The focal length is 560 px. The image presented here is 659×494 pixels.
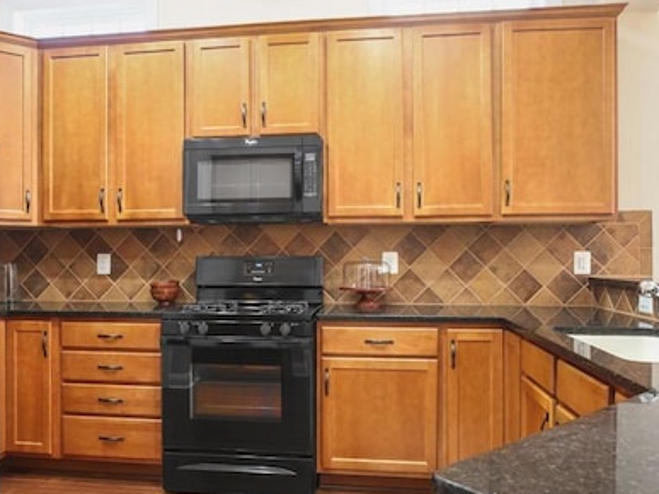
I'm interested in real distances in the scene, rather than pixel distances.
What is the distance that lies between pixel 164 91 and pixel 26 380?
5.65 feet

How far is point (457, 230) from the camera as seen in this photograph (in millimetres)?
3257

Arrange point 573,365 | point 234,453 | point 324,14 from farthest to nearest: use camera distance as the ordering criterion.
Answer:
point 324,14 → point 234,453 → point 573,365

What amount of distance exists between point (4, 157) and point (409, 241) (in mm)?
2308

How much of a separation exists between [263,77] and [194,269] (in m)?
1.19

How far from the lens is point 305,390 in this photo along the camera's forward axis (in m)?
2.71

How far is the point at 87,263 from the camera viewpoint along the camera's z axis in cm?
339

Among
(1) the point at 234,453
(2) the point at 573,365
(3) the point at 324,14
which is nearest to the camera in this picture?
(2) the point at 573,365

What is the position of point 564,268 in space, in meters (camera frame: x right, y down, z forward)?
(1.30, 0.12, 3.23)

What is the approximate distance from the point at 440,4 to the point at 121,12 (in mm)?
1937

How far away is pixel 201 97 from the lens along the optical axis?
9.91 ft

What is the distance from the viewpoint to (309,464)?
8.85ft

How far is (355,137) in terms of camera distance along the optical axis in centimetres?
299

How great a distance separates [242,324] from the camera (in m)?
2.72

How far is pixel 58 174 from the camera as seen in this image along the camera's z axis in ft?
10.1

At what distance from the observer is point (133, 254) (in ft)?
11.1

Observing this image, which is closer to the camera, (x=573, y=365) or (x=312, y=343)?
(x=573, y=365)

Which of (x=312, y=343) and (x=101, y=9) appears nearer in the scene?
(x=312, y=343)

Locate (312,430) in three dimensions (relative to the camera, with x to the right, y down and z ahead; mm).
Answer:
(-89, 896, 2718)

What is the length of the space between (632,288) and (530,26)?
1385 millimetres

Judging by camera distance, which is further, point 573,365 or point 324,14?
point 324,14

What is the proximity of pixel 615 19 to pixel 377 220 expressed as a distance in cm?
153

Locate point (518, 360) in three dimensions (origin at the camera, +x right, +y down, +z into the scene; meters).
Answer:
(0.86, 0.52, 2.63)
